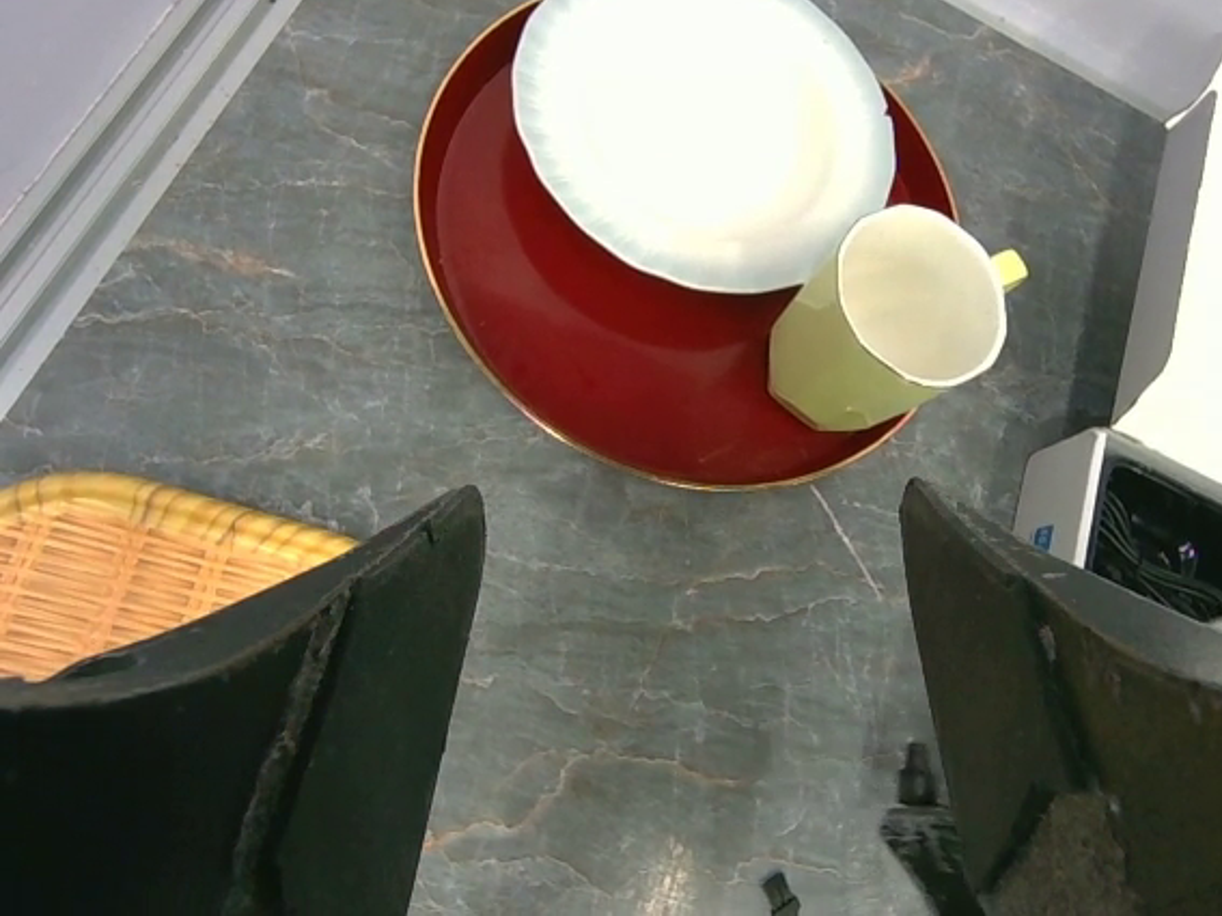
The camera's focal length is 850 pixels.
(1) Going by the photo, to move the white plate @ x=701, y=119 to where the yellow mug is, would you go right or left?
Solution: right
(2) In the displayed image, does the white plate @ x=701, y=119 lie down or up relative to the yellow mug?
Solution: up
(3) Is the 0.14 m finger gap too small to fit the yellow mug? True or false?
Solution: false
